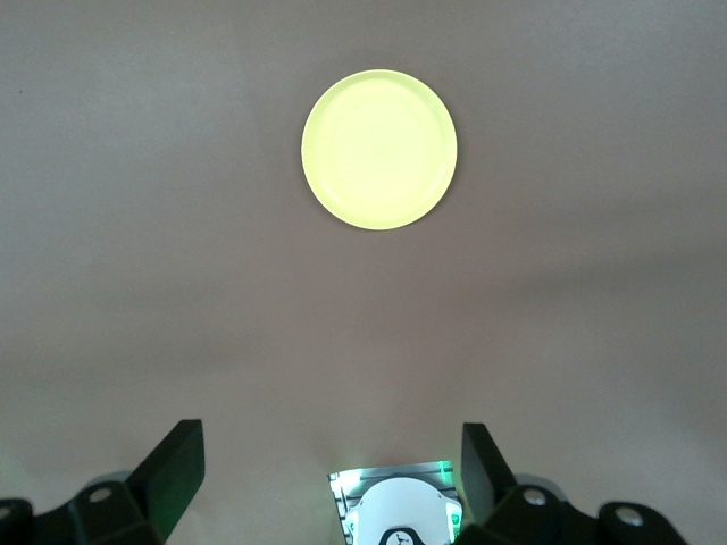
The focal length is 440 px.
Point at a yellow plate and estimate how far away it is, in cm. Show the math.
Position in the image: (379, 139)
Edge pixels: (378, 69), (378, 228)
Apparent size = 228 − 69 = 159 px
True size ≈ 18.6 cm
Distance from the camera = focal length × true size ÷ apparent size = 440 × 18.6 ÷ 159 = 51.5 cm
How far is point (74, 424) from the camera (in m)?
0.69
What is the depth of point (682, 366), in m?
0.61
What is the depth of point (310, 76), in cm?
51.4
